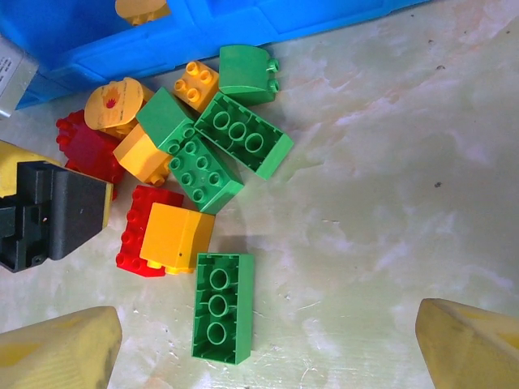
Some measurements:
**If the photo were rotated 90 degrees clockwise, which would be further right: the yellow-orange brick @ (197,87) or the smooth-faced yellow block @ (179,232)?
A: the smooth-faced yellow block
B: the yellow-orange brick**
B: the yellow-orange brick

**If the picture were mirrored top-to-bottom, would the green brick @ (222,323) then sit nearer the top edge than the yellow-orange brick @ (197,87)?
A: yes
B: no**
A: yes

